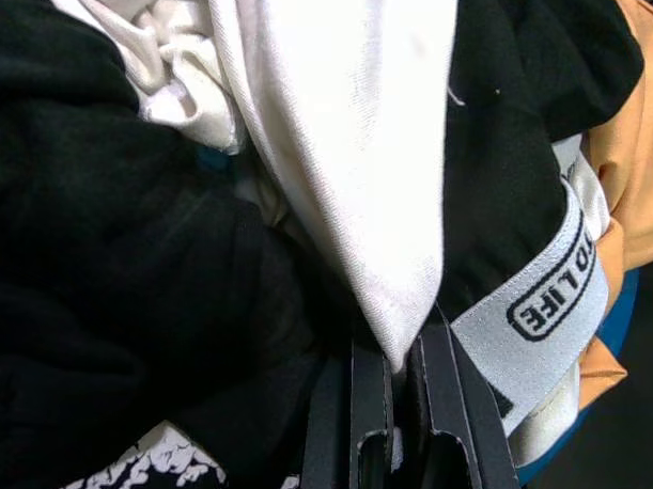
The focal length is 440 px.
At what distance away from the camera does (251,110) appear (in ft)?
0.276

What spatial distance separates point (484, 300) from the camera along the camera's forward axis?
0.096 m

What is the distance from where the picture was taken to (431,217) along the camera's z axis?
8.6 centimetres

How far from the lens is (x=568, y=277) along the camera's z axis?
104 millimetres

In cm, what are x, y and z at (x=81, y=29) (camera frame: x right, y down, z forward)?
(-4.3, -3.8, 7.8)

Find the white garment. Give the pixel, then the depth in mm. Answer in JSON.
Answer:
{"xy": [353, 153], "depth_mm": 79}

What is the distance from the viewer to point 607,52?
11.9 cm

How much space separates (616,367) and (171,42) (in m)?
0.168

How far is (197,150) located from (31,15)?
1.31 inches

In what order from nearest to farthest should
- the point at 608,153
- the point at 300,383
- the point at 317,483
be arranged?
the point at 317,483 → the point at 300,383 → the point at 608,153

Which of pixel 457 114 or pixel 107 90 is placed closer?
pixel 107 90

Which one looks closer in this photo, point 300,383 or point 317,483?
point 317,483

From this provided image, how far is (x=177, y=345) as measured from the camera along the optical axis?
8.4 cm

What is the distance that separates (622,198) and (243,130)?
139 millimetres

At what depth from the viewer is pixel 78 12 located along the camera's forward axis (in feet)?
0.272

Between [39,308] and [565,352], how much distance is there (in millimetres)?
116

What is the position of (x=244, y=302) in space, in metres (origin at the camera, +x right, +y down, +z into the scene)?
(-0.016, 0.011, 0.084)

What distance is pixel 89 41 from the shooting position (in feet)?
0.256
